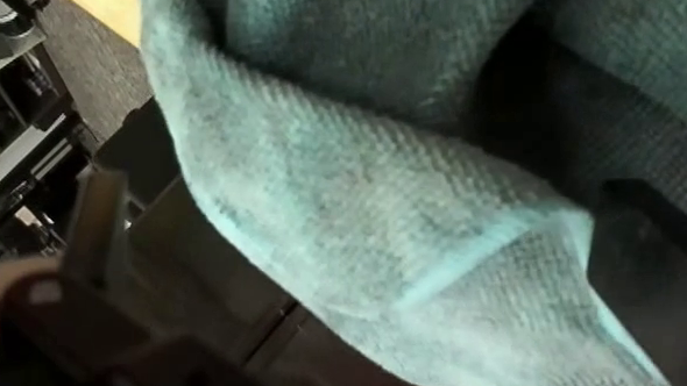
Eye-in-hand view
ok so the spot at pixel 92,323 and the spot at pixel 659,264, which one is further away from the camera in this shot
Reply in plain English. The spot at pixel 659,264 is the farther one.
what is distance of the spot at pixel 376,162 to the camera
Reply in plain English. The camera is 17.2 cm from the spot at pixel 376,162.
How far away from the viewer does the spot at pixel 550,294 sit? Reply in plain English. It's 17.9 cm away.
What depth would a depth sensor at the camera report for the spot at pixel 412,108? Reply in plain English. Estimated at 17.7 cm.
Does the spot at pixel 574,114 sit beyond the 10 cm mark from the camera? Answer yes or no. yes
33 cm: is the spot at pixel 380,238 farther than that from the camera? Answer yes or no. no
